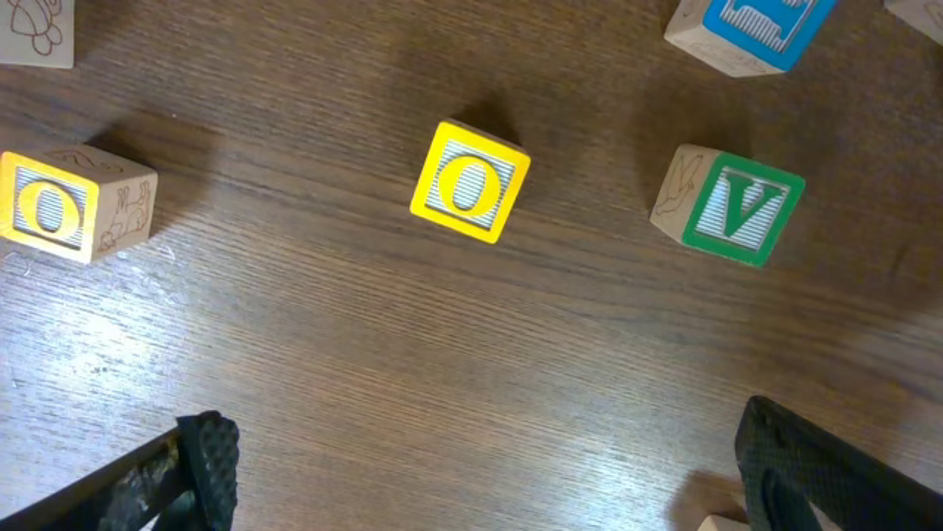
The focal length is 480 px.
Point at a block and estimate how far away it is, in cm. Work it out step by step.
Location: (476, 167)
Edge pixels: (452, 227), (488, 135)
Apparent size = √((488 − 452)² + (227 − 135)²) = 99 px
Real size ≈ 3.1 cm
Depth = focal length × real size ÷ apparent size = 480 × 3.1 ÷ 99 = 15.0 cm
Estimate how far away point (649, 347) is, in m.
0.199
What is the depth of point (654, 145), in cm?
17.3
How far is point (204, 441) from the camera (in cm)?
7.9
